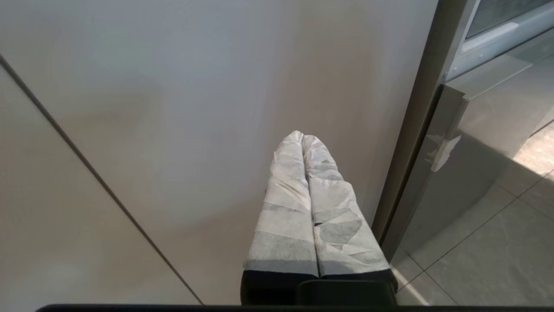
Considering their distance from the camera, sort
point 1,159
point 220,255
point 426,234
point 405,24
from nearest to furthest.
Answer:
1. point 1,159
2. point 405,24
3. point 220,255
4. point 426,234

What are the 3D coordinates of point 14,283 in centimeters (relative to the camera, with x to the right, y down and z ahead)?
(-30.6, 14.3, 32.6)

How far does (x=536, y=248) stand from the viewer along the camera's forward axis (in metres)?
1.073

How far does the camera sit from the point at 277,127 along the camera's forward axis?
39.7 centimetres

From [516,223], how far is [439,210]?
545 millimetres

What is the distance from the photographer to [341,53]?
37.5 centimetres

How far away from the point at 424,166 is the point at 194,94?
553 mm

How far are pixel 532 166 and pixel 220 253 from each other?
1.536 meters

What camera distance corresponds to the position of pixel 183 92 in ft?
0.959

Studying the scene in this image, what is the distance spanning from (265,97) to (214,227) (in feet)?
0.792

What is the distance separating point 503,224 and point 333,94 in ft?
3.858

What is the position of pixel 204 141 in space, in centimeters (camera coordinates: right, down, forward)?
(-8.9, -2.3, 34.7)

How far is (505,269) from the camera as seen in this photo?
1.035m

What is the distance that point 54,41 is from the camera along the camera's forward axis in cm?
21.2

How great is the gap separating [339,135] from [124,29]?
35.9cm

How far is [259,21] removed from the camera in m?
0.287

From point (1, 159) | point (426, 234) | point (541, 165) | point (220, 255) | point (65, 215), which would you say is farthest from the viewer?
point (541, 165)

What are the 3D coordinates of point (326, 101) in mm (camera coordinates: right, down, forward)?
(74, -88, 418)

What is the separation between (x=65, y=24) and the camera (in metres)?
0.209

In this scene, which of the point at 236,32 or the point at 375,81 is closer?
the point at 236,32

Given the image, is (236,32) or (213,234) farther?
(213,234)

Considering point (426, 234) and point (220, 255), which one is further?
point (426, 234)

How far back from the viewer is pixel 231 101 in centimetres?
33.0
